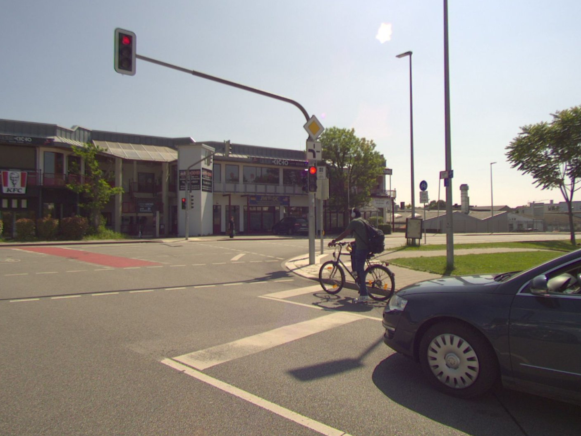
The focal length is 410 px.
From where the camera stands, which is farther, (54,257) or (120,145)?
(120,145)

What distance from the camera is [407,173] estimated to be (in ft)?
77.0

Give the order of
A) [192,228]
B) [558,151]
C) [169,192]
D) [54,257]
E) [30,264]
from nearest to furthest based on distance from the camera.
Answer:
[30,264] → [54,257] → [558,151] → [192,228] → [169,192]

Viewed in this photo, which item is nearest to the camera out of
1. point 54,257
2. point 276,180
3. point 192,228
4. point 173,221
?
point 54,257

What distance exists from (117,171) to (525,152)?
103 ft

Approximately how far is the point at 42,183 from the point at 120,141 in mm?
9014

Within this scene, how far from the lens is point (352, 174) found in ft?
133

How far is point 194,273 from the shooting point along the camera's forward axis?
36.7ft

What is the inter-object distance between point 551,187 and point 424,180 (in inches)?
495

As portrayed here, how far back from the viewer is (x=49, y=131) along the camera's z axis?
32213 millimetres

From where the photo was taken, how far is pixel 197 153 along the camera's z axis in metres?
35.2

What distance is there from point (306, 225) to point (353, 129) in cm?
1219

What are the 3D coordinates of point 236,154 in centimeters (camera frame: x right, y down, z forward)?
(-539, -622, 4109)

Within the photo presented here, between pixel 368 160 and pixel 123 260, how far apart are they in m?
30.9

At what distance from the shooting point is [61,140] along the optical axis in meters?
32.6

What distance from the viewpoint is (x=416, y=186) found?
23648 millimetres

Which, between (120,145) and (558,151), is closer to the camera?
(558,151)

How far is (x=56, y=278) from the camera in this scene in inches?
394

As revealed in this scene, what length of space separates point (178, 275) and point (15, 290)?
3761 mm

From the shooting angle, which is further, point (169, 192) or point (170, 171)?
point (170, 171)

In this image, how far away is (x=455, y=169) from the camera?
10.4 m

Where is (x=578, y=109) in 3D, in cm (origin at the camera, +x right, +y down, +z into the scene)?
(1785, -651, 2568)

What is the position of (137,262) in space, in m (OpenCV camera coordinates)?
(-5.09, 1.44, 13.65)
